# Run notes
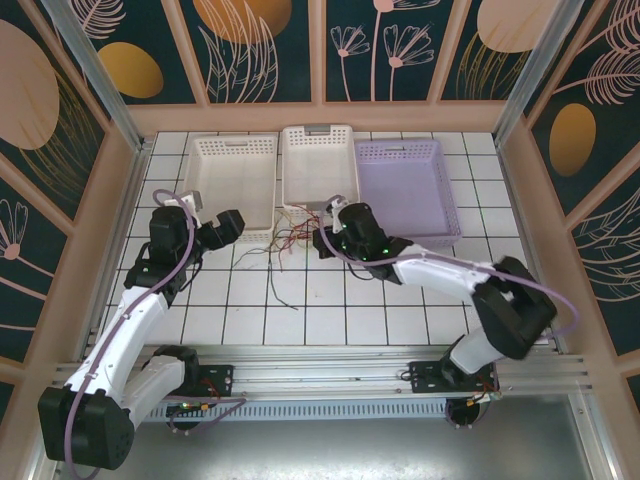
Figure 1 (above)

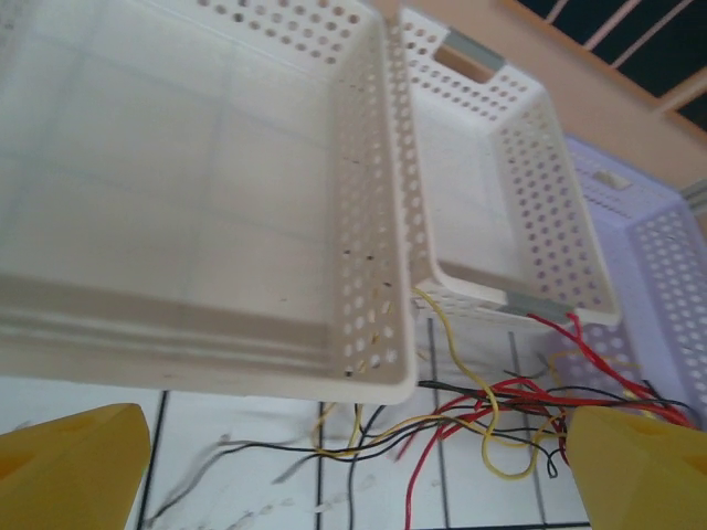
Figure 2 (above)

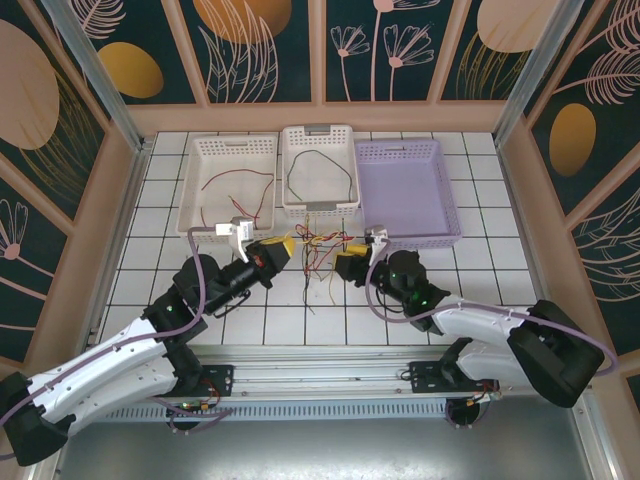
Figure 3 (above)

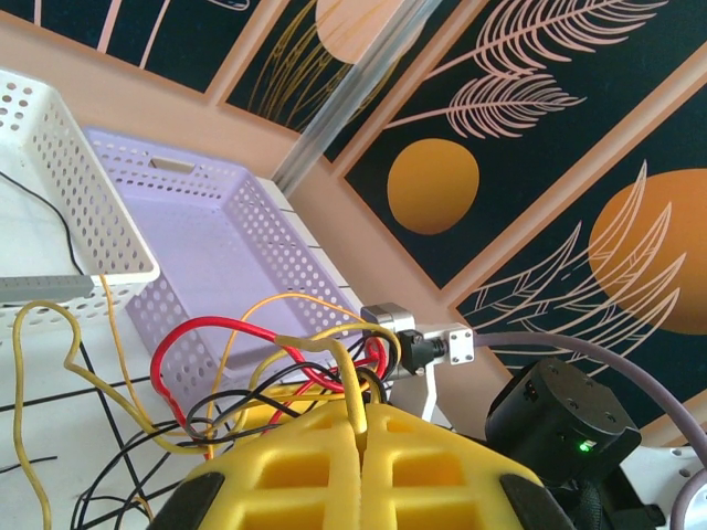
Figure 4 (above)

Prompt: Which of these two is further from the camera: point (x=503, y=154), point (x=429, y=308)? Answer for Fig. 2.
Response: point (x=503, y=154)

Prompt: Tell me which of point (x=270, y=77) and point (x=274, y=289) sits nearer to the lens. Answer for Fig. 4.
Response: point (x=274, y=289)

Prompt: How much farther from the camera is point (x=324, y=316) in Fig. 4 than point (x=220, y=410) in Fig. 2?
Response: 13.6 inches

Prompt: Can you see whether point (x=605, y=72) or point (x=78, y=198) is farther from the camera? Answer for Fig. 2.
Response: point (x=605, y=72)

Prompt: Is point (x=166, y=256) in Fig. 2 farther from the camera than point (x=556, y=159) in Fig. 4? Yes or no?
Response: no

